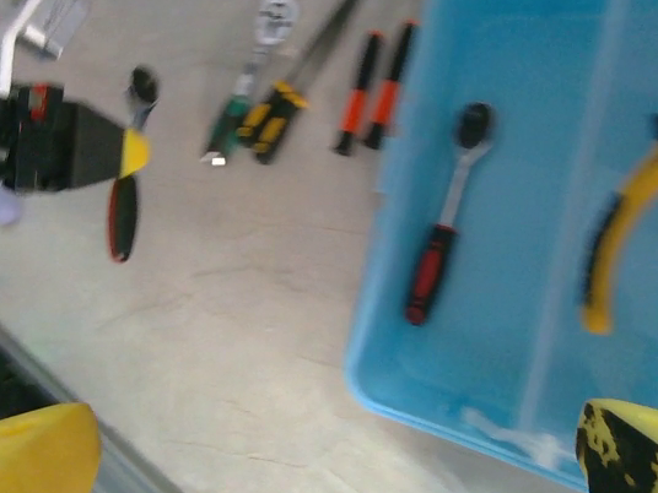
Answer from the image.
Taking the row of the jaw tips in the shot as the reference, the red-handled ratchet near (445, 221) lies above it.
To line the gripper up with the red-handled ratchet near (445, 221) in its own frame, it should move 0.07 m right and 0.05 m down.
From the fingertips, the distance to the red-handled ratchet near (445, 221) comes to 0.24 m.
